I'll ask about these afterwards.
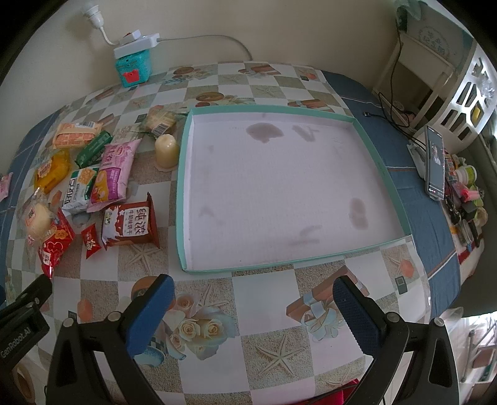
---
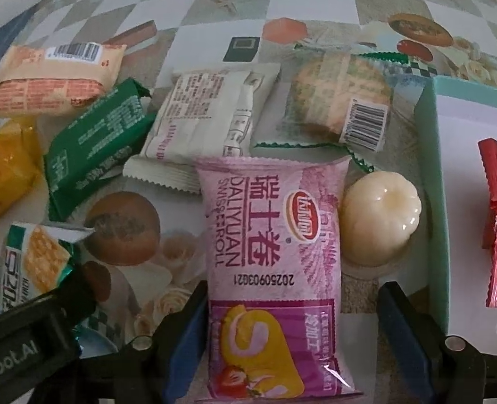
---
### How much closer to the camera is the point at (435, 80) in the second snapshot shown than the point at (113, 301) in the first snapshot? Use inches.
2.0 inches

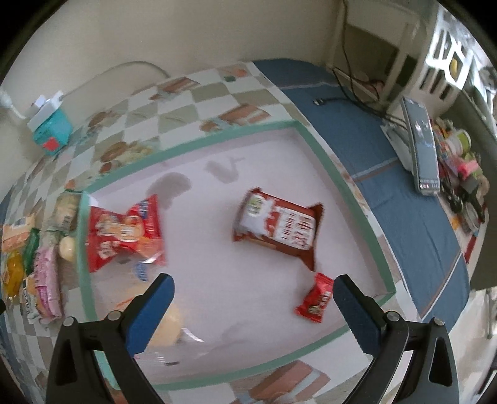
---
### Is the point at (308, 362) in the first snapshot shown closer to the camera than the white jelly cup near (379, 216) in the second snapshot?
No

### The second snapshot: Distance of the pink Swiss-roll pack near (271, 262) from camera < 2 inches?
No

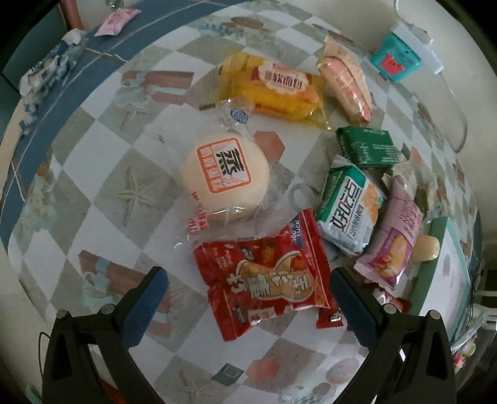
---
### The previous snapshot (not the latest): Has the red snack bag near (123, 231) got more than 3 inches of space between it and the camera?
Yes

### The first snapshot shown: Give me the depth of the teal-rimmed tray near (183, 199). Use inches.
About 7.8 inches

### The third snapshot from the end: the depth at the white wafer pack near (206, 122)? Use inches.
About 5.4 inches

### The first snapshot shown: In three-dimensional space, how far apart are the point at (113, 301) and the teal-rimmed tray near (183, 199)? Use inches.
About 5.8 inches

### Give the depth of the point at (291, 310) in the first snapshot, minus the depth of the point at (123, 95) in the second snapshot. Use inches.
1.4 inches

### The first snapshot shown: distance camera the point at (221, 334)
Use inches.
About 6.5 inches

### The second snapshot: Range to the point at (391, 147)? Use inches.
About 5.4 inches

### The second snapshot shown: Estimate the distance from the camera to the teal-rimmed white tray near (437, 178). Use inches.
About 4.0 inches

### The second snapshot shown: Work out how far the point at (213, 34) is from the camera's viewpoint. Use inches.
About 7.3 inches

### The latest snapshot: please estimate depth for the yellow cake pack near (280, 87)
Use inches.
About 5.0 inches

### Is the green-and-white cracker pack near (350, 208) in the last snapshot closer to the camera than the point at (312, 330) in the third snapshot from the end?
No

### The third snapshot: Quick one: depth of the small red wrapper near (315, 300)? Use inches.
About 5.9 inches

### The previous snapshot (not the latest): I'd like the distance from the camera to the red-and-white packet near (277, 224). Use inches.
About 6.5 inches

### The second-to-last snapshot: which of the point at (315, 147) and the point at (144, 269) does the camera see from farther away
The point at (315, 147)

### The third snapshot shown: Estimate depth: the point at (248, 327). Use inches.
About 6.1 inches

